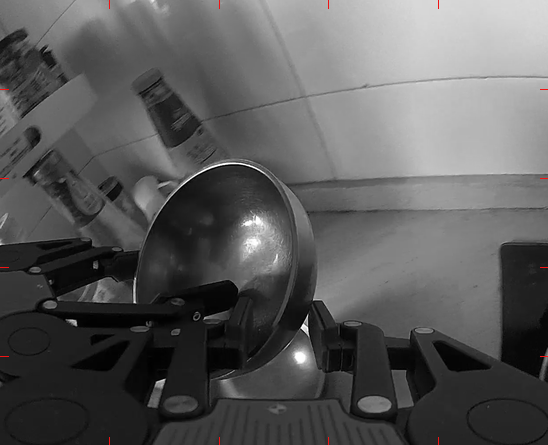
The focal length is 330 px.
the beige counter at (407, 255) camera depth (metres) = 0.336
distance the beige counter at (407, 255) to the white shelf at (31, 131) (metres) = 0.393
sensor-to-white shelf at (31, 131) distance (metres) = 0.228
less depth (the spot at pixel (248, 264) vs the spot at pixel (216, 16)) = spot at pixel (248, 264)
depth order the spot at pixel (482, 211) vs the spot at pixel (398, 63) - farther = spot at pixel (482, 211)
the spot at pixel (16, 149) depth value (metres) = 0.223
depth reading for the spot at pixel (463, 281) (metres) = 0.287
